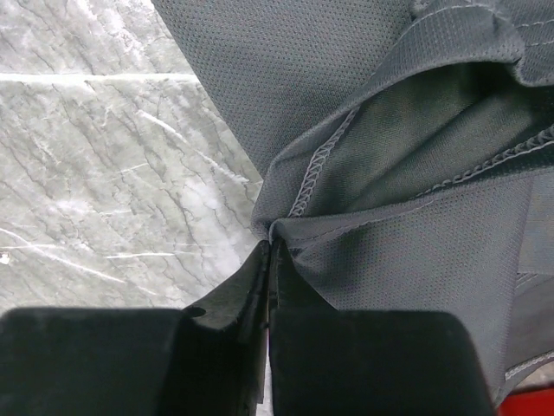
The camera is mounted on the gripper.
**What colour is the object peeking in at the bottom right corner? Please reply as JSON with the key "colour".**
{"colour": "red"}

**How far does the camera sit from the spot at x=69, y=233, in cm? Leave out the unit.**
14.8

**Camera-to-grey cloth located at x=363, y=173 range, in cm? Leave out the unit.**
12.7

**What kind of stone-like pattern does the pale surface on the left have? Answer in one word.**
Marbled

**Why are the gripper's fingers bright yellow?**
The gripper's fingers aren't yellow; they're black.

